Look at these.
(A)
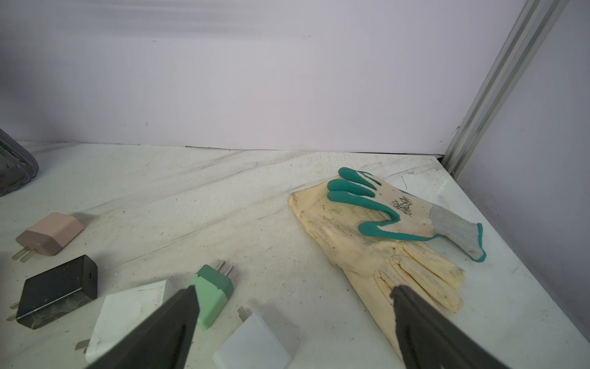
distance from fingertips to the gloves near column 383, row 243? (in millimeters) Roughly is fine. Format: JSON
{"result_mm": 242}

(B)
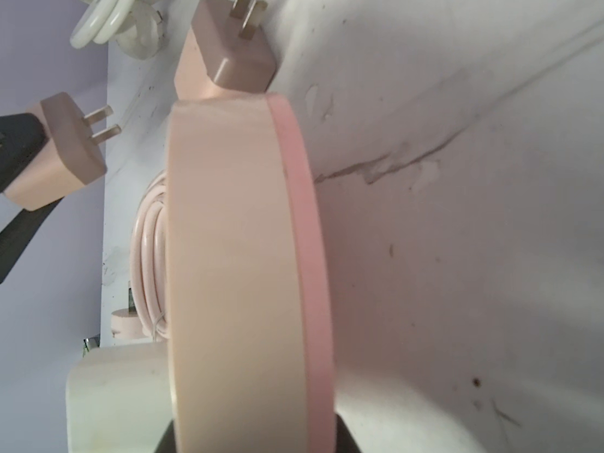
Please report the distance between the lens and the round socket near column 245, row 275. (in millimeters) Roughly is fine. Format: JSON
{"result_mm": 69}

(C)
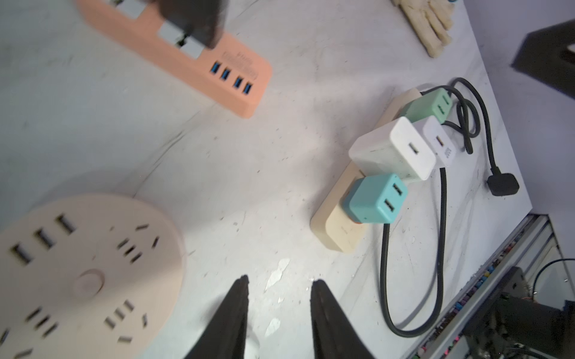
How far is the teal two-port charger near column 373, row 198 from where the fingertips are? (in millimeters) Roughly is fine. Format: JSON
{"result_mm": 119}

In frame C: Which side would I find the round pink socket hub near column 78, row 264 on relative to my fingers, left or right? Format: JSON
{"result": "left"}

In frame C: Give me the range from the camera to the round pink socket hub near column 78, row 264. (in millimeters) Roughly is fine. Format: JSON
{"result_mm": 128}

